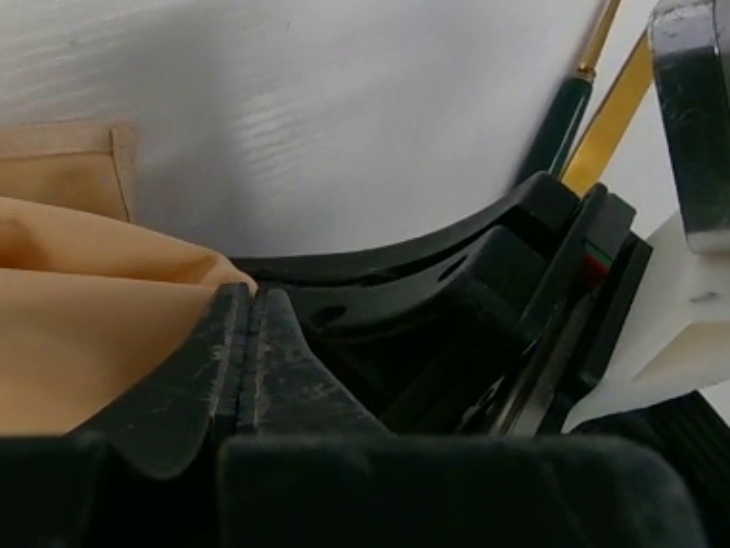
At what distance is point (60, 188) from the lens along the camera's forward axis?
0.19 metres

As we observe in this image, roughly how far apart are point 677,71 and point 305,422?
7.5cm

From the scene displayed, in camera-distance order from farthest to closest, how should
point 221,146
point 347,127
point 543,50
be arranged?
point 543,50 → point 347,127 → point 221,146

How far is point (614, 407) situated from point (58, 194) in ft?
0.46

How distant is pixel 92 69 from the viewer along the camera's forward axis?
0.601ft

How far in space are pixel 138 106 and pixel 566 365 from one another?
0.13 metres

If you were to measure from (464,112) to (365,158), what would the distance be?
0.04m

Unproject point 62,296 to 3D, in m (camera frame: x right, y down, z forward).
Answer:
(-0.067, 0.005, 0.161)

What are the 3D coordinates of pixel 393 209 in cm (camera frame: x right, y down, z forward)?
(1.0, -2.3, 26.4)

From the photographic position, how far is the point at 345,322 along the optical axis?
0.15 meters

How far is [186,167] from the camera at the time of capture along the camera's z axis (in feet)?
0.69

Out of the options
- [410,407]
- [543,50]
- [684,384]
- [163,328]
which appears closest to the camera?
[684,384]

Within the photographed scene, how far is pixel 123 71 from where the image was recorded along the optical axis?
0.19m

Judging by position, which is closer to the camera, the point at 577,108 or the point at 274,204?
the point at 274,204

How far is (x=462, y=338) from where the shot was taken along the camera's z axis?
134 mm

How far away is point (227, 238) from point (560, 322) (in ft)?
0.39

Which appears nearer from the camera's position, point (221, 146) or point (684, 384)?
point (684, 384)

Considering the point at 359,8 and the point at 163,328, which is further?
the point at 359,8

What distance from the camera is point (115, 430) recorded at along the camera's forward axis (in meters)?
0.08

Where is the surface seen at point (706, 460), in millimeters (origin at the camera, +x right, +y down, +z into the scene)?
(66, 36, 155)

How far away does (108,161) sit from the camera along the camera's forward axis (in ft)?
0.63

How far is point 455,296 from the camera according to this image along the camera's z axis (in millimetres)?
130

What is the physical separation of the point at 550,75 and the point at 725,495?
0.581 ft
